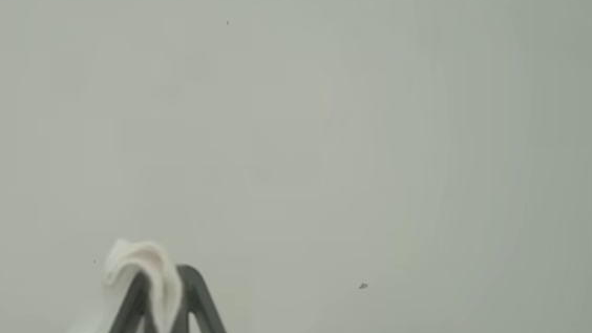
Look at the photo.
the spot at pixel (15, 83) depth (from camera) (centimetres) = 36
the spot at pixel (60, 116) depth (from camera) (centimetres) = 37
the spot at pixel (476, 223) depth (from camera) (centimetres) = 49
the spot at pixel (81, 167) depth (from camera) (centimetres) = 39
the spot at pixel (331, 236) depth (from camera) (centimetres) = 46
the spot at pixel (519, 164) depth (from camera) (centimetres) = 48
